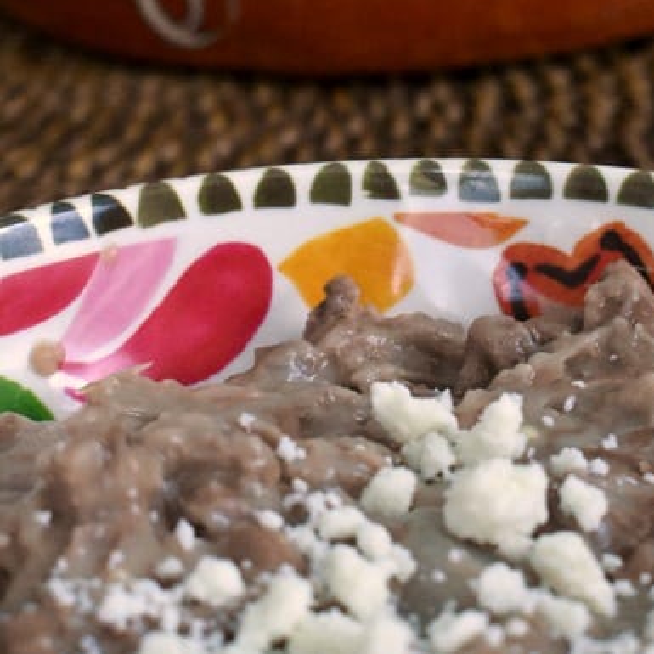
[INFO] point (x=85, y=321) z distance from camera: 35.7 cm
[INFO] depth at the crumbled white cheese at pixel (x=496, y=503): 31.1 cm
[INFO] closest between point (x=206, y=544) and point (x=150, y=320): point (x=206, y=544)
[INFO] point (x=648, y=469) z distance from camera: 32.5 cm
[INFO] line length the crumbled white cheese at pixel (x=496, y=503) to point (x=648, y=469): 2.4 cm
